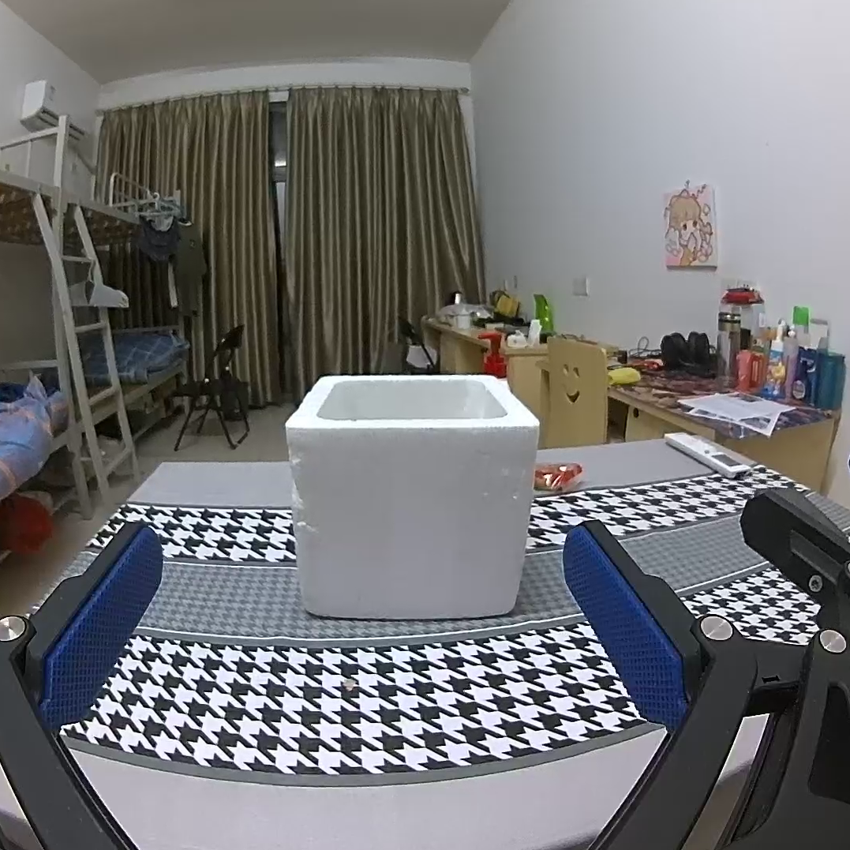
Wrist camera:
Edge to edge, the white foam box spans 17 cm.
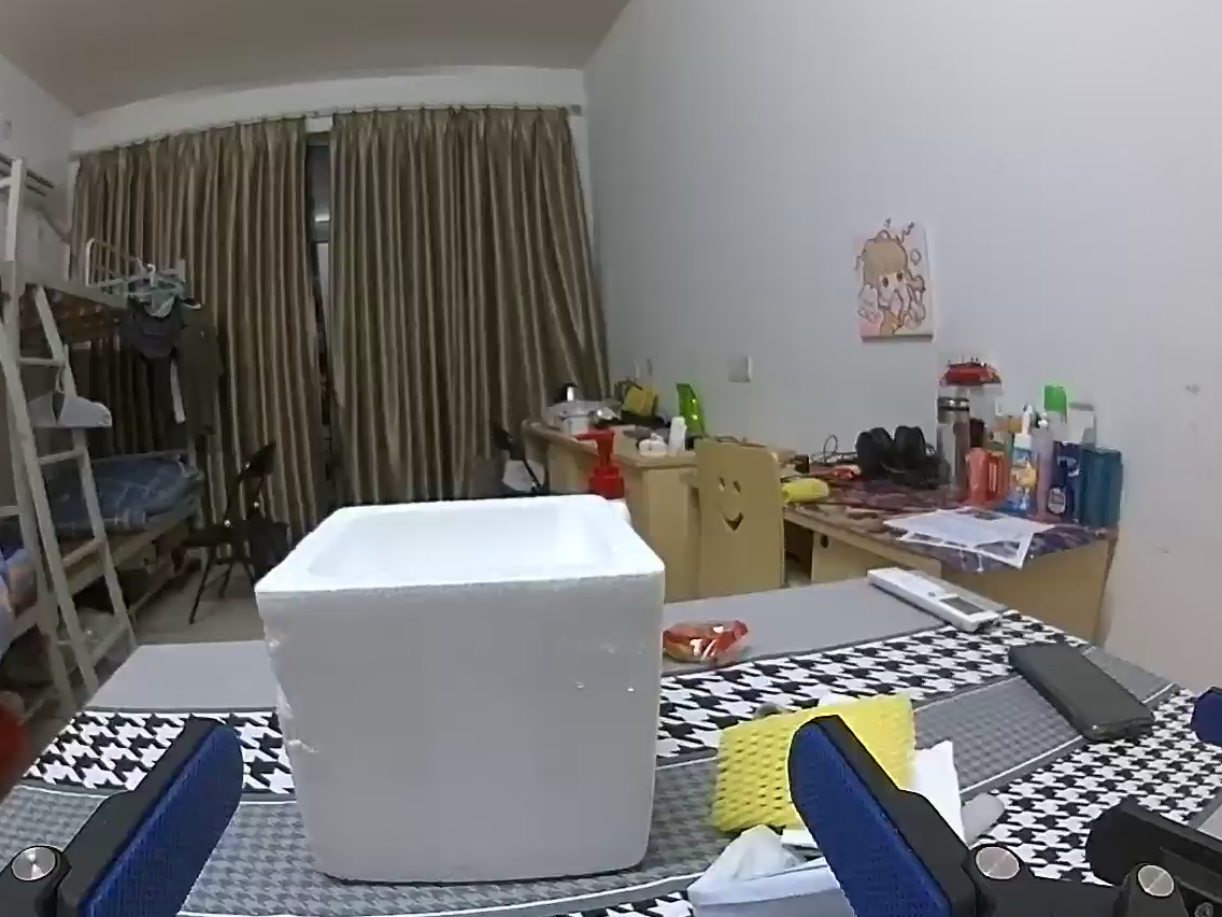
Edge to edge, the large white foam box spans 17 cm.
